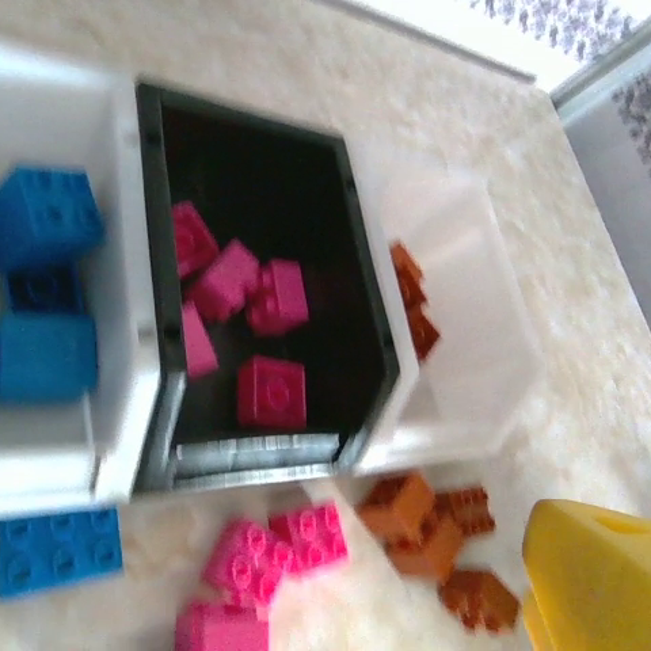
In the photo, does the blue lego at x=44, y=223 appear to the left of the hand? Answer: yes
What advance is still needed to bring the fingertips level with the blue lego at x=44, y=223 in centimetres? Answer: around 14 cm
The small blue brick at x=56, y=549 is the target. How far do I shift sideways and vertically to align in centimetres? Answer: 8 cm left; 10 cm down
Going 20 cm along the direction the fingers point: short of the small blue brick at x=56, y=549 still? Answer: no
